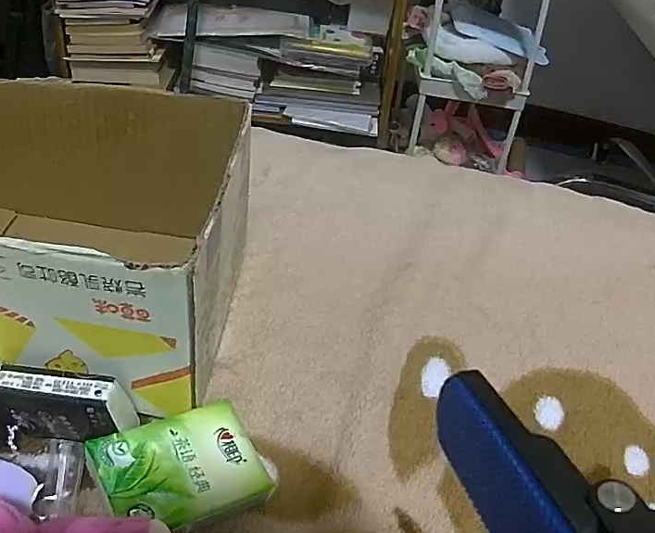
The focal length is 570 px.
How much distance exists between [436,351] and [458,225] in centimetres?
13.3

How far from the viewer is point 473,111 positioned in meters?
1.255

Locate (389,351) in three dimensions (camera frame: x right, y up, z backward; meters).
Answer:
(0.039, -0.052, -0.348)

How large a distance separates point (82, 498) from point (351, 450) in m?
0.140

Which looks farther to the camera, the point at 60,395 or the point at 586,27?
the point at 586,27

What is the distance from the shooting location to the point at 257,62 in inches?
42.22

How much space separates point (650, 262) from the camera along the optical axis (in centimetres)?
44.6

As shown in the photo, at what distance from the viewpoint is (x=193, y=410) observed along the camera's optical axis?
266 mm

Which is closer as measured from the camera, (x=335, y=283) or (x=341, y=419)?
(x=341, y=419)

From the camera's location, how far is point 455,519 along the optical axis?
27.4 centimetres

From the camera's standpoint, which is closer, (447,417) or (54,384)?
(447,417)

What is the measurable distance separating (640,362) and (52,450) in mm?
377

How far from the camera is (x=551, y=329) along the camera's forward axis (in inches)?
14.83

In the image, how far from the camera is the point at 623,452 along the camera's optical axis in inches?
12.17

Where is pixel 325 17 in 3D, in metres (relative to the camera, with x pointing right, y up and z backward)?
(0.012, 0.490, -1.064)

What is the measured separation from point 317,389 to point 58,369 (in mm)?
142

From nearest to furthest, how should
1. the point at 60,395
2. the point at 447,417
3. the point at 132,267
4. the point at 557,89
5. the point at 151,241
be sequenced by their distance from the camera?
1. the point at 447,417
2. the point at 132,267
3. the point at 60,395
4. the point at 151,241
5. the point at 557,89

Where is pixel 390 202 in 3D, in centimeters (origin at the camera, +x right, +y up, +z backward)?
(5.1, 5.0, -45.9)

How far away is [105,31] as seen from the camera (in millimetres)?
976

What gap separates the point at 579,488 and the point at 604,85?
4.888 feet

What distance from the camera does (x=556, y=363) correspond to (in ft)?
1.164

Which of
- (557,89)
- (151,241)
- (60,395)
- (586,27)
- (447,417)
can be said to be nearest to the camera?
(447,417)

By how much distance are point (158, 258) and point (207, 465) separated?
0.162m
